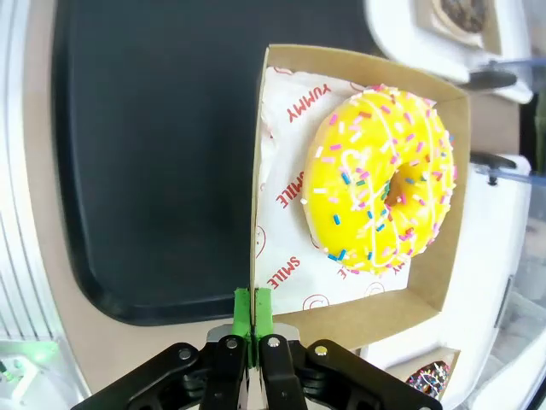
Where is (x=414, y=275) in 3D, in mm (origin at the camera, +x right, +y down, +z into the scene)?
(92, 42, 184)

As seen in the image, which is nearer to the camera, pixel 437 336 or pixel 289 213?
pixel 289 213

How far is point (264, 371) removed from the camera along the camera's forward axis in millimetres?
84

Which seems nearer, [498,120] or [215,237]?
[215,237]

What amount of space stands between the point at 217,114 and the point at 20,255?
14.00 inches

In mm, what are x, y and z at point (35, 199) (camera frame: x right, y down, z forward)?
(-196, -10, 201)

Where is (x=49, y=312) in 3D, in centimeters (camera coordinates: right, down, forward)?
(-33.1, 14.9, 35.4)

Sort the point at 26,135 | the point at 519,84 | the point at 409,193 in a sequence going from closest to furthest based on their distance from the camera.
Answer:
the point at 409,193 → the point at 26,135 → the point at 519,84

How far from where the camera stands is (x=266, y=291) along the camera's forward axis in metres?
0.130

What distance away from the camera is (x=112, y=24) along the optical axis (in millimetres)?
188

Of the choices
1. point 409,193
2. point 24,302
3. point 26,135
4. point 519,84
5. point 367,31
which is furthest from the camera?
point 24,302

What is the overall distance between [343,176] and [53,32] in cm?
23.8

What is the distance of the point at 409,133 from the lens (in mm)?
119

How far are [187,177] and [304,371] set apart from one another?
181 mm

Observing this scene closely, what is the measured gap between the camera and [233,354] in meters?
0.091

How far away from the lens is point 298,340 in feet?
0.338

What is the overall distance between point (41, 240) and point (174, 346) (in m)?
0.201

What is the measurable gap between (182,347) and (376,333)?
0.111 m

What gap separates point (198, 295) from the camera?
0.257m

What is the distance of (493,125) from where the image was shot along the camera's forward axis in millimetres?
321

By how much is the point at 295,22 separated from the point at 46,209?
260 millimetres

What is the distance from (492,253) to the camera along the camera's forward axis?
0.370 m

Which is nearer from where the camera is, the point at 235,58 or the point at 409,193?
the point at 409,193
